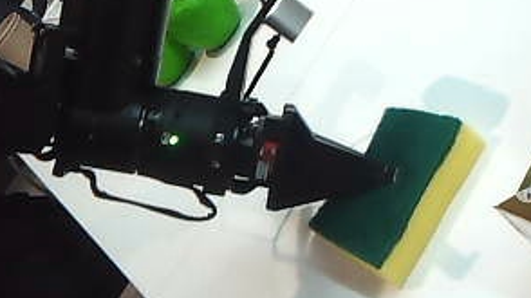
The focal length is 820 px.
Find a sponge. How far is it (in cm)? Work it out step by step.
Location: (385, 224)
Endpoints: (354, 256), (449, 117)
Size in the image = √((449 - 354)² + (256 - 117)²) = 168 px
Actual size ≈ 10.1 cm
Distance from the camera = focal length × actual size / size in the image = 820 × 10.1 / 168 = 49.3 cm
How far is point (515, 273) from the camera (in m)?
0.43
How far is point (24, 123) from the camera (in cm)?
44.5
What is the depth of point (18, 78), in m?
0.45
